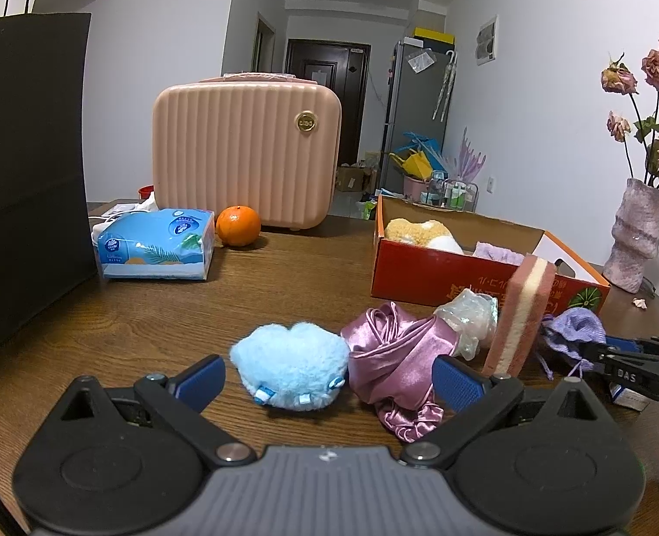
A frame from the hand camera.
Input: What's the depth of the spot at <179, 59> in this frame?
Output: about 213.1 cm
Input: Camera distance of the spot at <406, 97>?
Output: about 264.3 cm
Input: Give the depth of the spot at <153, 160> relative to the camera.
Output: about 46.2 cm
